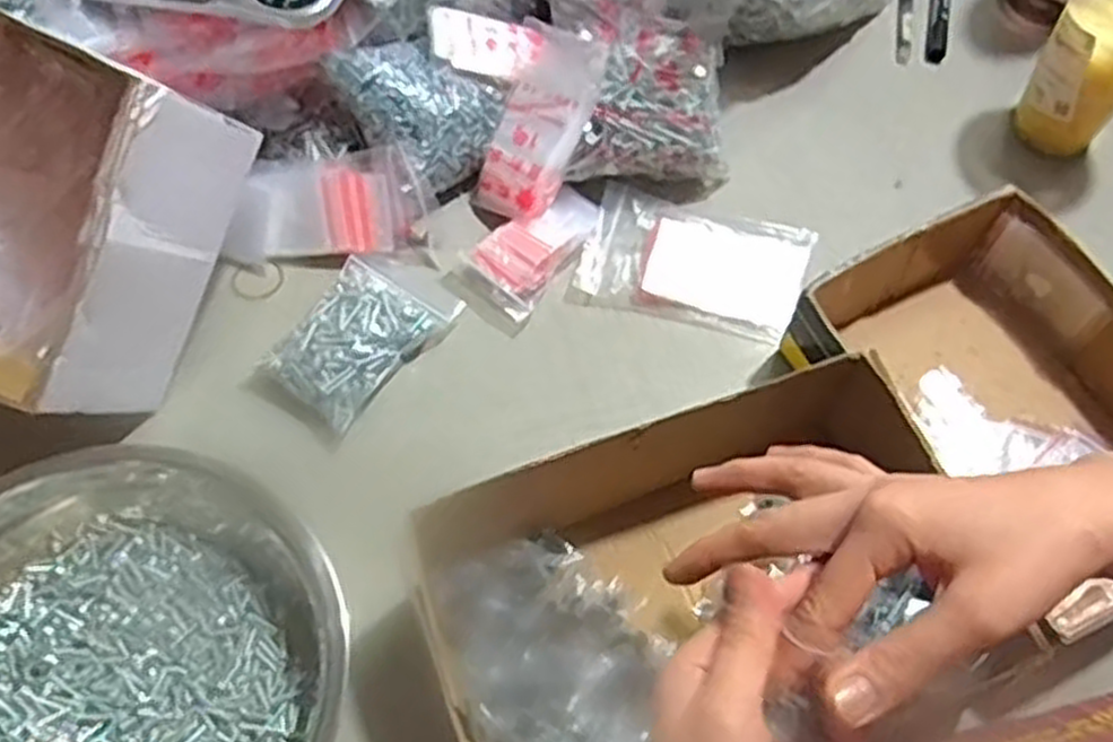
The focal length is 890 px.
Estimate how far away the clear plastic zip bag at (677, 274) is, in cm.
62.5
